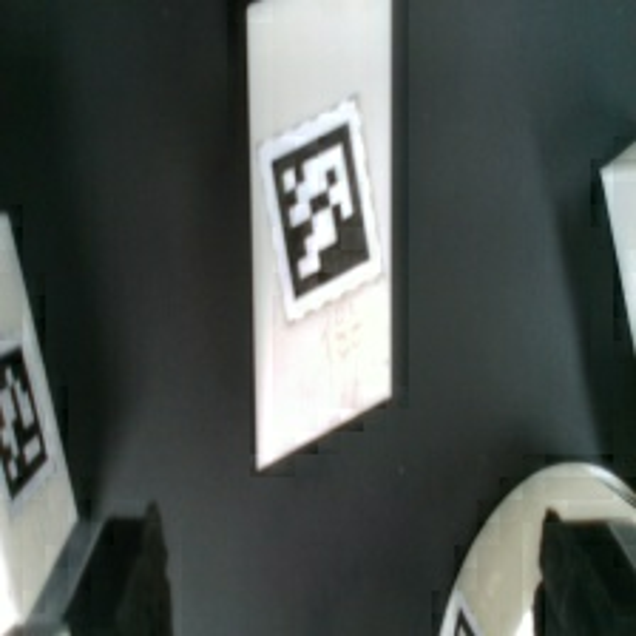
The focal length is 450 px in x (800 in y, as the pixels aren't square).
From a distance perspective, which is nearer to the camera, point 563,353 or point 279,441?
point 279,441

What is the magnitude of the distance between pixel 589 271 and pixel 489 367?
0.040 metres

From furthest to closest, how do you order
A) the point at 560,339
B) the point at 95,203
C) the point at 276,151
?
1. the point at 560,339
2. the point at 95,203
3. the point at 276,151

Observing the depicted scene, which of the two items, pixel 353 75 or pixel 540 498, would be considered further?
pixel 540 498

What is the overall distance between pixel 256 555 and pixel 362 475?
3.8cm

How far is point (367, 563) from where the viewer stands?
15.3cm

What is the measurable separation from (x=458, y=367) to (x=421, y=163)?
0.134ft

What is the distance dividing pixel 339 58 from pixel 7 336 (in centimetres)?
9.8

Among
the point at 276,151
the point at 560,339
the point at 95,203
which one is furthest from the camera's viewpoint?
the point at 560,339

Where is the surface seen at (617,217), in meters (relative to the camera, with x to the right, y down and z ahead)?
(0.101, -0.018, 0.154)

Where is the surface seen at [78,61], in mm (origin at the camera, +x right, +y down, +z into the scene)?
(-71, -41, 130)

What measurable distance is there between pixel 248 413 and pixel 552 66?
11.9 cm

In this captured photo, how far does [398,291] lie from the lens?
0.486 feet

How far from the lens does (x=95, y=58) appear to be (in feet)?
0.430

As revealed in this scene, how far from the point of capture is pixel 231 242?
14.0cm

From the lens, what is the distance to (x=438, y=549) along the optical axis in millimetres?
156

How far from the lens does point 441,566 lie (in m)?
0.157

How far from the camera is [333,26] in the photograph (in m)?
0.105

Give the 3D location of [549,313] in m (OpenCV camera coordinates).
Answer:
(0.078, 0.000, 0.156)

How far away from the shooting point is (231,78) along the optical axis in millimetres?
136

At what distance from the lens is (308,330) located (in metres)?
0.110

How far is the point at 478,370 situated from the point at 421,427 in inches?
0.88

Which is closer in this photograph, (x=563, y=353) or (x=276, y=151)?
(x=276, y=151)
